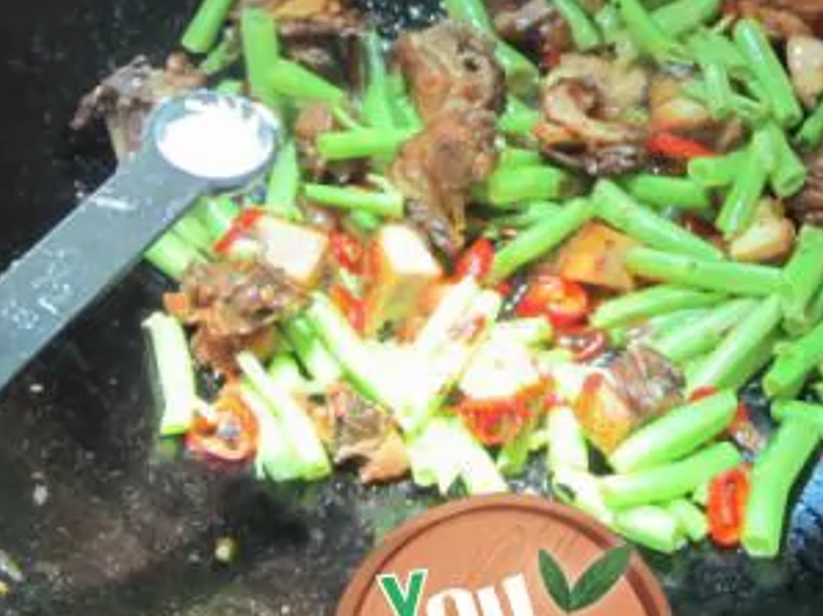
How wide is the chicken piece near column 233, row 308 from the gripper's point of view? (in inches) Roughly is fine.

1

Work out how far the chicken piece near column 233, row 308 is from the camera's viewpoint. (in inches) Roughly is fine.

21

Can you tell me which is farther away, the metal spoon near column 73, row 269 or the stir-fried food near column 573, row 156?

stir-fried food

